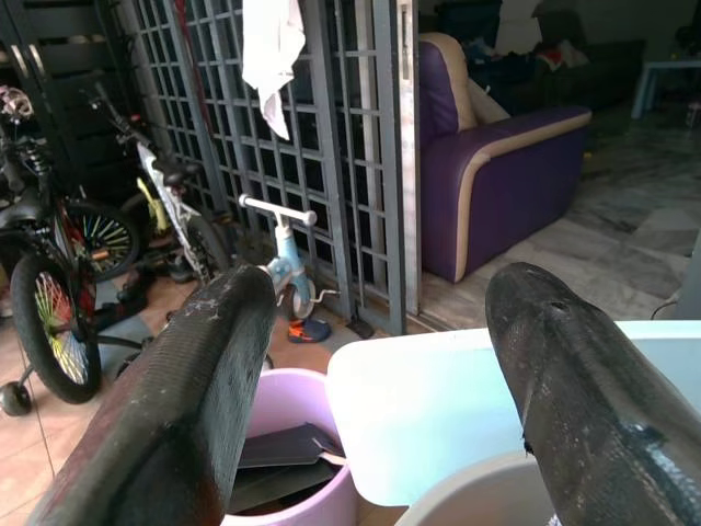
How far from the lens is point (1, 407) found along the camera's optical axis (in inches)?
48.82

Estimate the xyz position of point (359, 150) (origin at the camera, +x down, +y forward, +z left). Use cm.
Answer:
(-30.0, 118.2, -1.7)

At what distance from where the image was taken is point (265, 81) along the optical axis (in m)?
1.196

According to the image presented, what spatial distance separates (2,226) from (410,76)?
112.9cm

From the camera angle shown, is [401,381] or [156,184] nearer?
[401,381]

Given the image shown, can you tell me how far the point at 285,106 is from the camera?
49.88 inches

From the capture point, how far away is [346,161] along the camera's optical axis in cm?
120.5

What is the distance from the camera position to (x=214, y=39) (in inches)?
55.04

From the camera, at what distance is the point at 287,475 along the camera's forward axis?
0.793 m

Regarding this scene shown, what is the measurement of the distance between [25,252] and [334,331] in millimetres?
875

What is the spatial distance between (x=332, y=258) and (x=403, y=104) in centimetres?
50.6

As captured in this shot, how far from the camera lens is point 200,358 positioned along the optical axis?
64mm

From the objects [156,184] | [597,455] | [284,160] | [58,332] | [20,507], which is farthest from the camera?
[156,184]

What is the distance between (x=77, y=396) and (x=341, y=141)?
3.134 ft

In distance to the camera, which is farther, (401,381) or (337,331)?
(337,331)

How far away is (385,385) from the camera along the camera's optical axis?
0.409 metres

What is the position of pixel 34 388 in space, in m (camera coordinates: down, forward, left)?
(0.368, 1.300, 0.939)

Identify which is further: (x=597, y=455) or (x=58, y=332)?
(x=58, y=332)

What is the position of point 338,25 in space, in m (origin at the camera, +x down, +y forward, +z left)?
(-0.557, 1.034, 0.033)

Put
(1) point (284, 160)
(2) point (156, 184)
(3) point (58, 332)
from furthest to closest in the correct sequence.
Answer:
(2) point (156, 184), (1) point (284, 160), (3) point (58, 332)

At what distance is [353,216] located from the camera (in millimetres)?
1274

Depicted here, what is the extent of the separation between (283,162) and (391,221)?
0.466 m

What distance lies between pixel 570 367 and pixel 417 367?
0.341m
